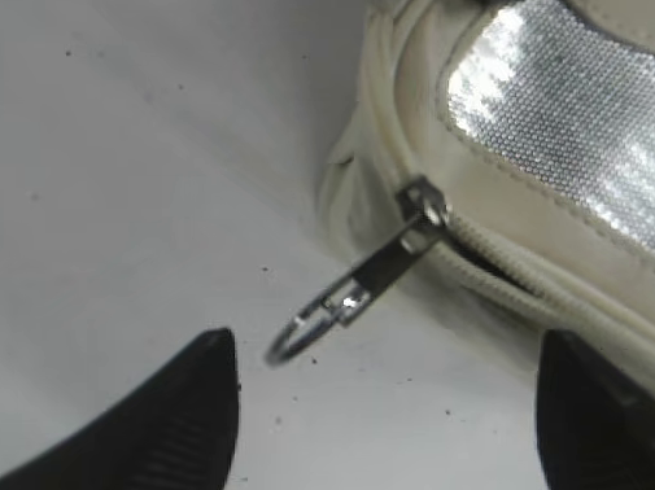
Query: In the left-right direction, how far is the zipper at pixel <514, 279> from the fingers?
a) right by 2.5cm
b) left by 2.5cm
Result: a
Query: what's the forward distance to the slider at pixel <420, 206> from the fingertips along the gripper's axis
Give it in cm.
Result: 1.1cm.
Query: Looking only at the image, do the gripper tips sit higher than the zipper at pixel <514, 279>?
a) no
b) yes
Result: a
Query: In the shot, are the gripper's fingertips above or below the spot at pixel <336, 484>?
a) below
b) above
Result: b
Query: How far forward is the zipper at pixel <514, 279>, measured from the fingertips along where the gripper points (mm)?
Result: 9mm.
